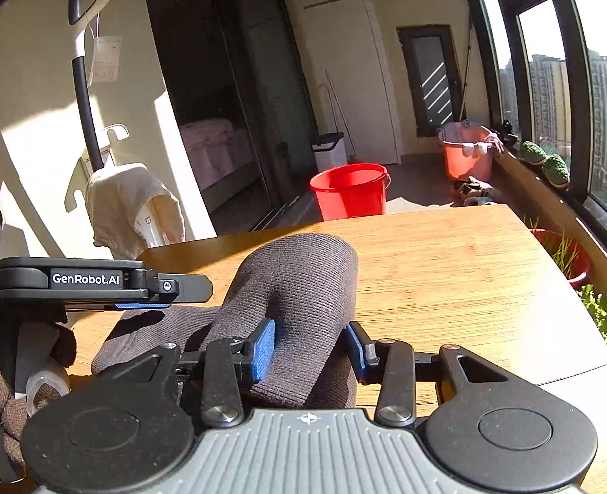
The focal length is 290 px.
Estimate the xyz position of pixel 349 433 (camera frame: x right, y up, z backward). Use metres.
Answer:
(0.009, -0.037, -0.050)

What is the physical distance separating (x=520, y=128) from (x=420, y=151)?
0.987m

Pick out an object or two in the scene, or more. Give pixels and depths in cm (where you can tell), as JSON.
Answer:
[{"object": "red plastic bucket", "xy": [351, 191], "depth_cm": 112.4}, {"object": "wooden table", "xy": [443, 274], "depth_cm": 24.5}, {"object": "dark grey ribbed knit garment", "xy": [301, 289]}]

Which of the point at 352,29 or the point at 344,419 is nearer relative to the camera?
the point at 344,419

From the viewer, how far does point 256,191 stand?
231.6cm

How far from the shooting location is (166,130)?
2.823 ft

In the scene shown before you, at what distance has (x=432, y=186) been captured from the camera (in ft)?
5.793

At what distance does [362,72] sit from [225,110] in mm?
1119

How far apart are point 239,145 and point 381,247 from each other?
220.8 centimetres

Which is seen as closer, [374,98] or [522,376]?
[522,376]

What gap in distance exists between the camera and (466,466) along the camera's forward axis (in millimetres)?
35

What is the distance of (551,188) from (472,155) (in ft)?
2.196

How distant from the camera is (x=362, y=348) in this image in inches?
3.98

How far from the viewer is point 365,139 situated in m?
2.298

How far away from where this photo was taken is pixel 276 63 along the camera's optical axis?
1.897m

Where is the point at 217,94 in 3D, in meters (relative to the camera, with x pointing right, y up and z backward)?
(-0.557, 0.993, -1.662)

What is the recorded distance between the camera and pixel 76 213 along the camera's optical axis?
0.580m

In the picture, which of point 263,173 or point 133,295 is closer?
point 133,295
